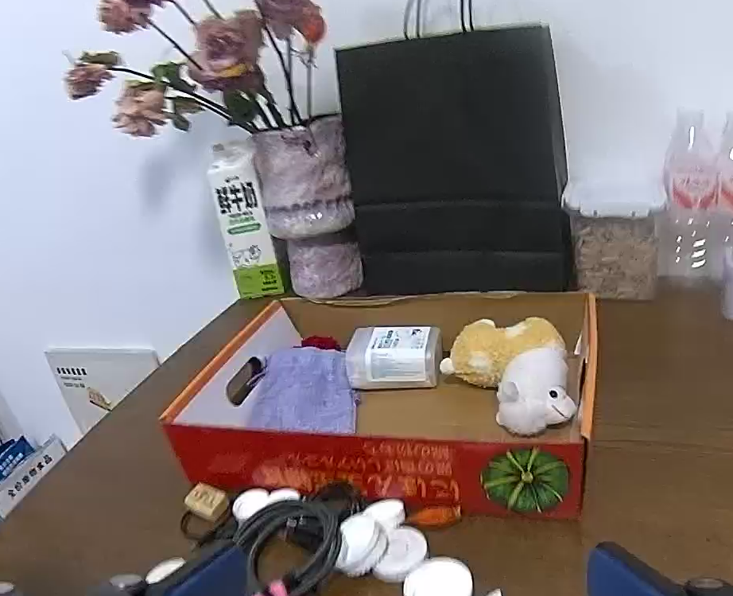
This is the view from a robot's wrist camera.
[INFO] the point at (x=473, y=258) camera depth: 70.2 centimeters
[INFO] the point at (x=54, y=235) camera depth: 117.6 centimeters
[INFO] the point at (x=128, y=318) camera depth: 118.7 centimeters
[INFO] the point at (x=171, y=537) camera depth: 43.0 centimeters
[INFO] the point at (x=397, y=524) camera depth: 38.6 centimeters
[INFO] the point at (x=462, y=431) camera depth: 48.0 centimeters
